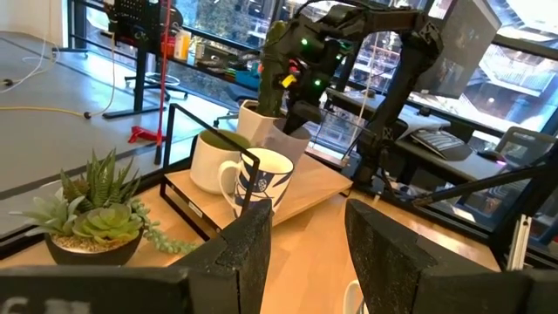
Pixel (x=29, y=16) or pixel (x=459, y=85), farther from camera? Pixel (x=29, y=16)
Work out whether pixel (x=505, y=243) or pixel (x=430, y=187) is the more distant one. Pixel (x=430, y=187)
depth check: pixel (x=378, y=149) beyond pixel (x=178, y=214)? Yes
Estimate how far from the lens pixel (x=421, y=191) is. No need to be exact. 852 mm
Distance from pixel (x=459, y=85) to pixel (x=178, y=214)? No need to be exact. 1405 mm
